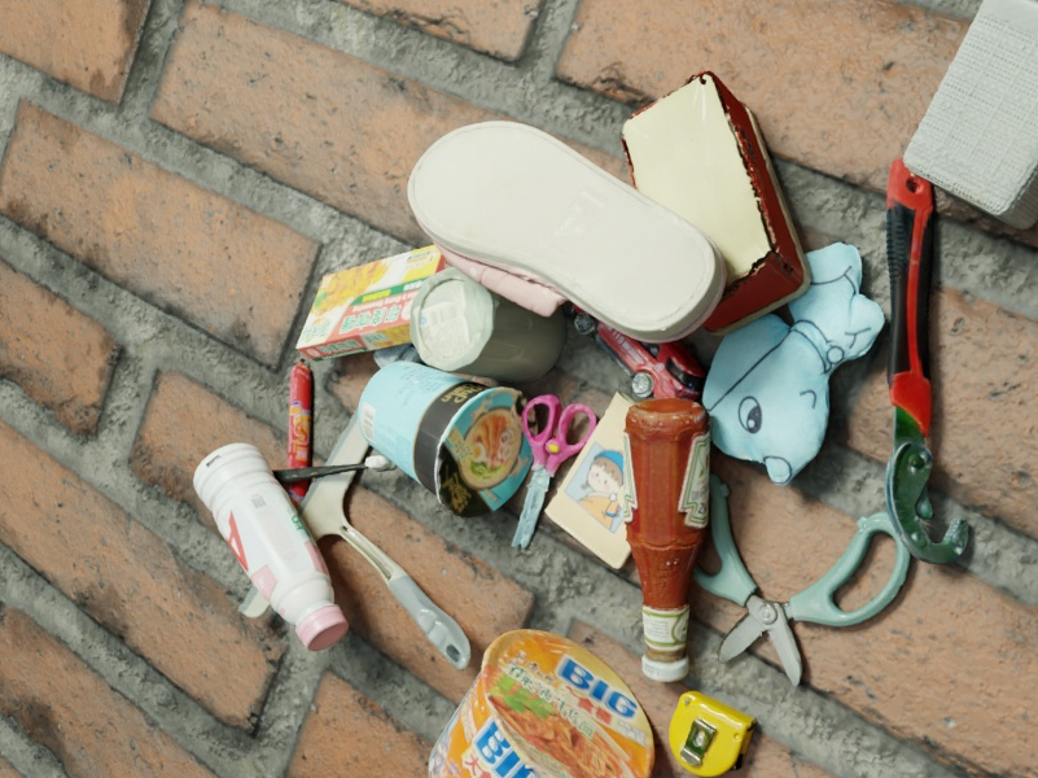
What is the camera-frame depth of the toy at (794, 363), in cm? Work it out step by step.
Edge pixels: (847, 244), (735, 458)
Actual size across the view ~ 17.0 cm
Apparent size = sqrt((847 - 735)**2 + (458 - 244)**2) = 242 px
Focal length ~ 1190 px
Distance from the camera = focal length * actual size / apparent size = 1190 * 17.0 / 242 = 83.6 cm
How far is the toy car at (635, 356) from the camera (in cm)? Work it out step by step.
Edge pixels: (575, 327), (705, 372)
Actual size across the view ~ 10.3 cm
Apparent size = sqrt((705 - 575)**2 + (372 - 327)**2) = 138 px
Distance from the camera = focal length * actual size / apparent size = 1190 * 10.3 / 138 = 88.8 cm
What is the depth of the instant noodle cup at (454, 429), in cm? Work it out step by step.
Edge pixels: (361, 436), (525, 437)
Actual size across the view ~ 13.2 cm
Apparent size = sqrt((525 - 361)**2 + (437 - 436)**2) = 164 px
Distance from the camera = focal length * actual size / apparent size = 1190 * 13.2 / 164 = 95.8 cm
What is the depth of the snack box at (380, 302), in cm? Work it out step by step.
Edge pixels: (296, 348), (438, 249)
Actual size across the view ~ 14.6 cm
Apparent size = sqrt((438 - 296)**2 + (348 - 249)**2) = 173 px
Distance from the camera = focal length * actual size / apparent size = 1190 * 14.6 / 173 = 100.4 cm
